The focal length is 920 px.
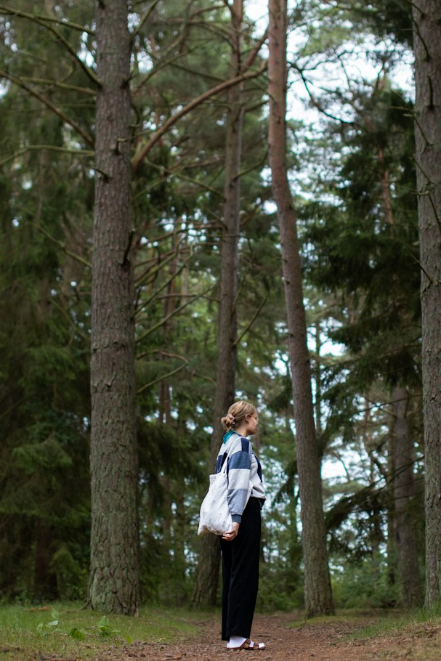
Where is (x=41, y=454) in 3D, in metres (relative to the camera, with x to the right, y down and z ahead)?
(-2.90, 2.01, 14.99)

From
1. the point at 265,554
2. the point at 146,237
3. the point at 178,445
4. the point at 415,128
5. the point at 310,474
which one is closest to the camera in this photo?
the point at 415,128

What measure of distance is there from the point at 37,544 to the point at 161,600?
791 centimetres

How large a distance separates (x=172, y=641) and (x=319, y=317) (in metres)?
22.1

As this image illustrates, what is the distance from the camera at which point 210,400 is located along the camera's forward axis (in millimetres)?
22906

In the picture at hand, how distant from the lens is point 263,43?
1697 centimetres

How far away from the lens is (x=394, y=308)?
14092mm

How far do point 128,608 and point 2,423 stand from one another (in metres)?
7.42

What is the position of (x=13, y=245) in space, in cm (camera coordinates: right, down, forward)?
(-377, -154, 1690)

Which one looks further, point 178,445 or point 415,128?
point 178,445

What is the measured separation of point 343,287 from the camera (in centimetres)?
1423

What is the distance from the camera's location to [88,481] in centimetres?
1661

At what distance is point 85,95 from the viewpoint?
1755 centimetres

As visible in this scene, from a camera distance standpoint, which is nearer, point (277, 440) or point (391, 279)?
point (391, 279)

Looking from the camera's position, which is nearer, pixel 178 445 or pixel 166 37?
pixel 178 445

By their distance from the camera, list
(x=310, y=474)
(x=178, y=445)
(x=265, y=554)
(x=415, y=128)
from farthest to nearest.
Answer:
(x=265, y=554), (x=178, y=445), (x=310, y=474), (x=415, y=128)

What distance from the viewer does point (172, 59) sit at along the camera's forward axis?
1292cm

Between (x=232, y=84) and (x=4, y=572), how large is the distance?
9107 mm

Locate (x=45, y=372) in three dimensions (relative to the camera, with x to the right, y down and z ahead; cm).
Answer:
(-306, 73, 1616)

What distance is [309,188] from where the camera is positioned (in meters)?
27.6

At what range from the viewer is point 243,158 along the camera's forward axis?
2393cm

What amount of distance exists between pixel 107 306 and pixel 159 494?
307 inches

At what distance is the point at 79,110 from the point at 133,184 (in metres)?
2.43
